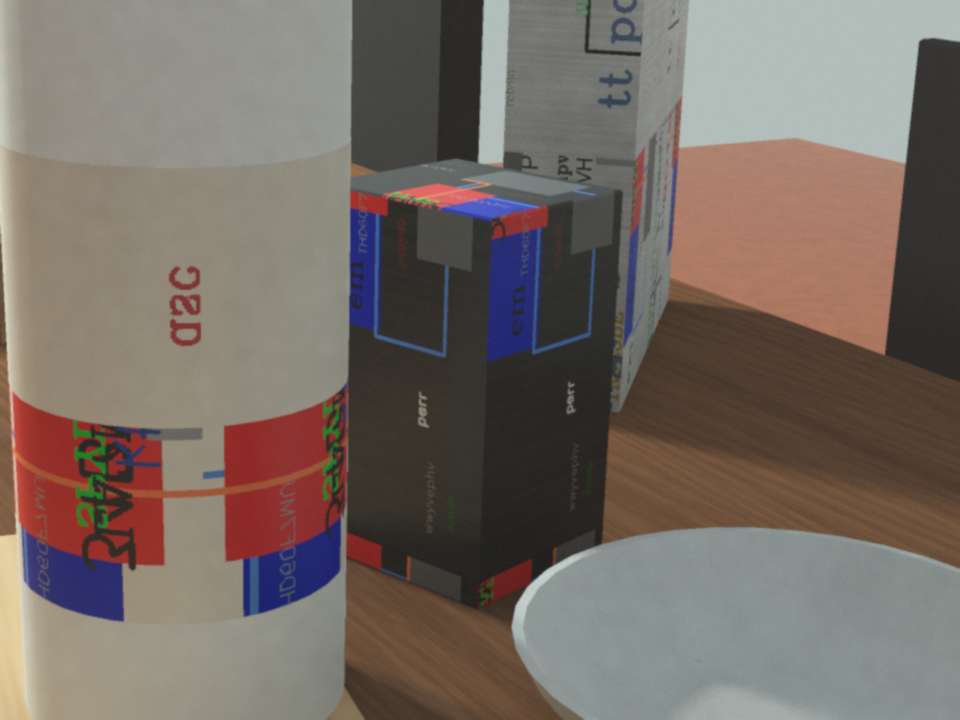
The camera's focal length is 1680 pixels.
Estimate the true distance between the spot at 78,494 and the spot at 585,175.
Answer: 32.9 cm
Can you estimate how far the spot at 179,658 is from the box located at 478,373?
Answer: 13.4 cm
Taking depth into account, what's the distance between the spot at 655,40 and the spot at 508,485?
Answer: 26.8 cm
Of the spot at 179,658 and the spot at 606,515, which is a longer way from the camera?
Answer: The spot at 606,515
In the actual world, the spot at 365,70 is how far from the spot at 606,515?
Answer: 87.1 cm
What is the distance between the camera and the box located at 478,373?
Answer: 50.7 cm
